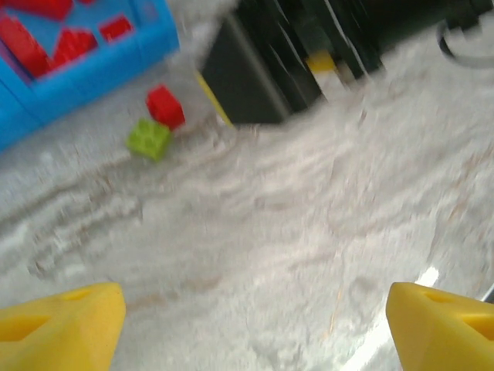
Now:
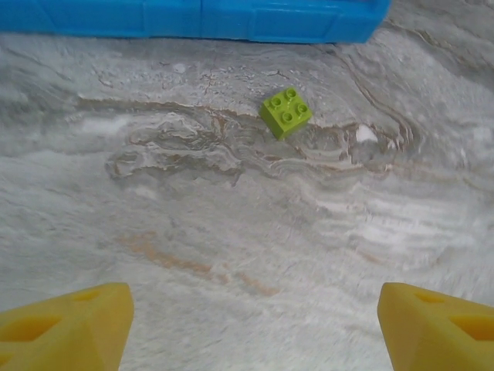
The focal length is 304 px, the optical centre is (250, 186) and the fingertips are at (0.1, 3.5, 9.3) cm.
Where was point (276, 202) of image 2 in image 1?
[182, 211]
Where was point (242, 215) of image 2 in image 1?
[161, 237]
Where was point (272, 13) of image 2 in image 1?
[84, 73]
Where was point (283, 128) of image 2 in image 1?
[152, 152]
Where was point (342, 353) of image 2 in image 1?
[296, 291]
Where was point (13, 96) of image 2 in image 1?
out of view
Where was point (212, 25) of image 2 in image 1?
[44, 111]
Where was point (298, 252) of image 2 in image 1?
[220, 237]
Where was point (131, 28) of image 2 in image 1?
out of view
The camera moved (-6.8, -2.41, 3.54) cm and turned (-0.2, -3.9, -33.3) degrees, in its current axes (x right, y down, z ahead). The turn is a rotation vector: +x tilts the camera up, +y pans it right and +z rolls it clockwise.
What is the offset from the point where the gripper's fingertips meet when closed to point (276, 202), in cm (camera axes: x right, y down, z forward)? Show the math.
Same point in image 1: (182, 211)
Lens distortion: small
With the camera's turn undone = (182, 211) rotated by (0.2, 3.9, 33.3) degrees = (200, 175)
Disparity in x = 200 - 276 = -76 px
Pixels from centre = 200 - 250 = -50 px
Depth = (focal length * move right - pixels from centre * move ahead) / disparity = (304 * (-6.8) - (-50) * 3.54) / (-76) = (-2067.2 - (-177)) / (-76) = -1890.2 / (-76) = 24.9 cm
Right of the camera = (x - centre x) * depth / focal length = (276 - 250) * 24.9 / 304 = 2.1 cm
Down from the camera = (y - centre y) * depth / focal length = (202 - 186) * 24.9 / 304 = 1.3 cm
From the fingertips = (right, down, depth) - fingertips = (2.1, 1.3, 24.9) - (0.1, 3.5, 9.3) = (2.0, -2.2, 15.6) cm
Between the fingers? no
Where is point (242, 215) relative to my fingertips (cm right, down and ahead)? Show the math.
Same point in image 1: (161, 237)
Lens distortion: small
With the camera's turn undone = (161, 237) rotated by (0.2, 3.9, 33.3) degrees = (169, 185)
Disparity in x = 169 - 242 = -73 px
Pixels from centre = 169 - 250 = -81 px
Depth = (focal length * move right - pixels from centre * move ahead) / disparity = (304 * (-6.8) - (-81) * 3.54) / (-73) = (-2067.2 - (-286.74)) / (-73) = -1780.46 / (-73) = 24.4 cm
Right of the camera = (x - centre x) * depth / focal length = (242 - 250) * 24.4 / 304 = -0.6 cm
Down from the camera = (y - centre y) * depth / focal length = (215 - 186) * 24.4 / 304 = 2.3 cm
From the fingertips = (right, down, depth) - fingertips = (-0.6, 2.3, 24.4) - (0.1, 3.5, 9.3) = (-0.7, -1.2, 15.1) cm
Between the fingers? no
